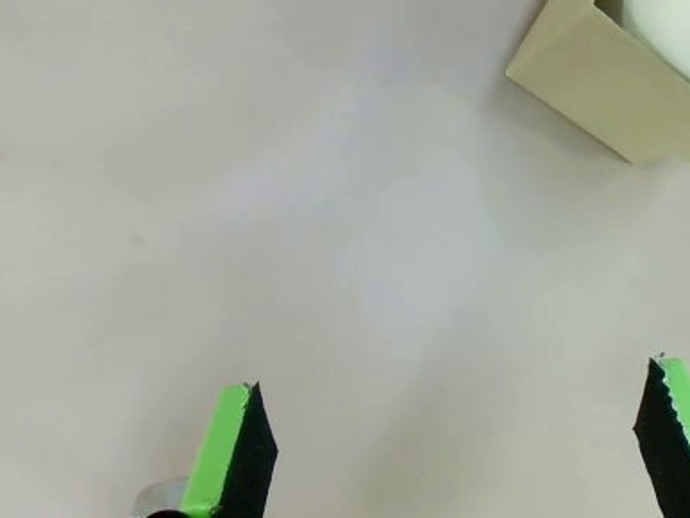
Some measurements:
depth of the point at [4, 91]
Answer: 0.265 m
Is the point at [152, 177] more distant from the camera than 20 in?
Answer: No
